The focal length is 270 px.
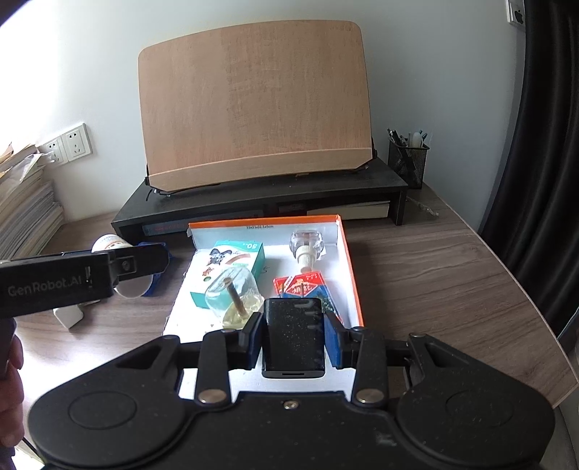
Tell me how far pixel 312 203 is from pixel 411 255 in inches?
6.95

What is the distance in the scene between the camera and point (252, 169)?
0.418m

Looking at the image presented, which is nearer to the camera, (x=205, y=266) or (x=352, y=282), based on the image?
(x=352, y=282)

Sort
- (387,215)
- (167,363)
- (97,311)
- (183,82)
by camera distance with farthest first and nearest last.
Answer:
1. (387,215)
2. (183,82)
3. (97,311)
4. (167,363)

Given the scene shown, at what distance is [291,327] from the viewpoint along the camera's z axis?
121mm

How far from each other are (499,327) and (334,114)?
1.331 feet

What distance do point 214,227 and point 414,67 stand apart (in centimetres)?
54.7

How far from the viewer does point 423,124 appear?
539 millimetres

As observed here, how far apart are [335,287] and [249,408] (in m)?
0.295

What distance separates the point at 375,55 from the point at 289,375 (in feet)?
1.971

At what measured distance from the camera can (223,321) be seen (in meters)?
0.240

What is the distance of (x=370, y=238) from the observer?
421 mm

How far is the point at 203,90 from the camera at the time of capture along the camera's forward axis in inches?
14.50

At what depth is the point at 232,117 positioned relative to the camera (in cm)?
39.3

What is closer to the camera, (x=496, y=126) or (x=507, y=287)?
(x=507, y=287)

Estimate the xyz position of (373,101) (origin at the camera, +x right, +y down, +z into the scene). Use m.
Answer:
(0.181, -0.335, 0.504)

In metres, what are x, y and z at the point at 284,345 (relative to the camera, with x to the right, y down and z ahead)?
(-0.003, 0.041, 0.117)

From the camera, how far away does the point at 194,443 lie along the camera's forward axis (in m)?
0.041

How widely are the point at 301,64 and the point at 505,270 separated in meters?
0.470

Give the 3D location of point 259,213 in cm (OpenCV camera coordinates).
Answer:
(-4.9, -6.2, 41.3)

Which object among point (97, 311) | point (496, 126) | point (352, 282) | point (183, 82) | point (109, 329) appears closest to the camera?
point (352, 282)

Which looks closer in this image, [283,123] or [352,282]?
[352,282]

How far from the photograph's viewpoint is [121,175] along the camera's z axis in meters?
0.542
